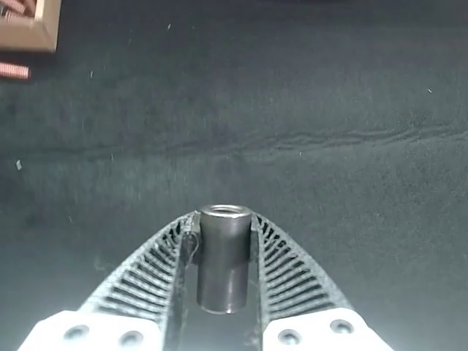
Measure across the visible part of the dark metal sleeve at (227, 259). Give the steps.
Real span ≈ 1.8 cm
Edge pixels: (201, 258), (248, 260)
Apparent span = √((248 − 201)² + (260 − 258)²) = 47 px
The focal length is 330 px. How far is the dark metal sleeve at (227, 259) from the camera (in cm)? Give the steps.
Depth = focal length × real span / apparent span = 330 × 1.8 / 47 = 12.6 cm
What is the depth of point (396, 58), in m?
0.39
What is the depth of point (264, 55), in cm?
35.3
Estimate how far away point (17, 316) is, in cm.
24.5
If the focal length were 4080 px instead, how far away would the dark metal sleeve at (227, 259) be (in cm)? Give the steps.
Depth = focal length × real span / apparent span = 4080 × 1.8 / 47 = 156.3 cm
